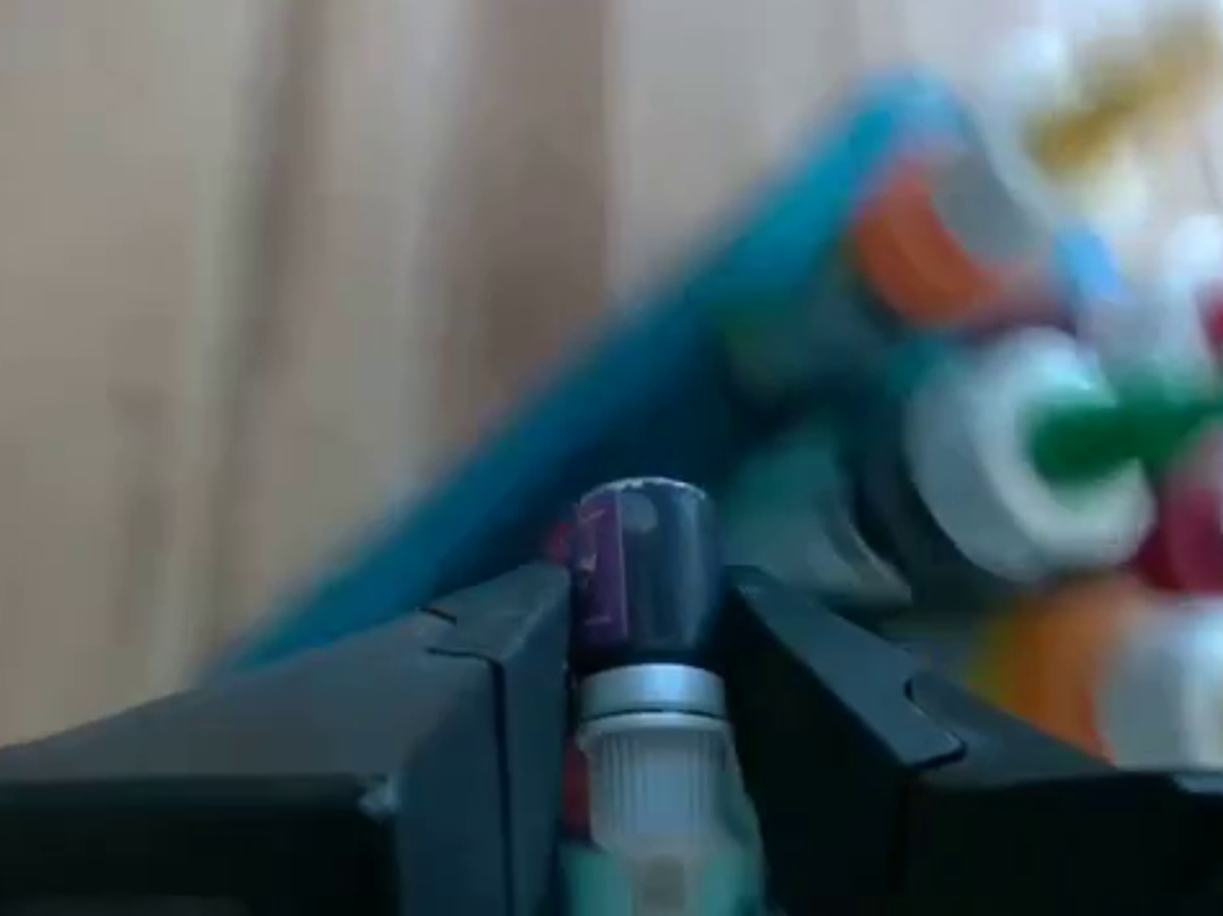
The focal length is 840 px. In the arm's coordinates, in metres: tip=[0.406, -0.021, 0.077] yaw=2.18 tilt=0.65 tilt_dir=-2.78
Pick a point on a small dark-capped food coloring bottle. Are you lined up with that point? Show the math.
Small dark-capped food coloring bottle: at (633, 568)
Where the gripper would land if it went straight down: (656, 593)
Gap right in the picture ≈ -0.006 m
Gap up in the picture ≈ 0.002 m
Picture right, in the arm's axes = (cos(yaw), sin(yaw)) = (cos(2.18), sin(2.18)) = (-0.572, 0.820)
Picture up, in the arm's axes = (-sin(yaw), cos(yaw)) = (-0.820, -0.572)
Move = gap right · picture right + gap up · picture up = -0.006 · (-0.572, 0.820) + 0.002 · (-0.820, -0.572) = (0.002, -0.006) m
Goal = tip + move = (0.406, -0.021) + (0.002, -0.006) = (0.408, -0.027) m
Length of the move = √(0.002² + (-0.006)²) = 0.006 m
Lined up (within 0.02 m)? 0.006 < 0.02, so yes
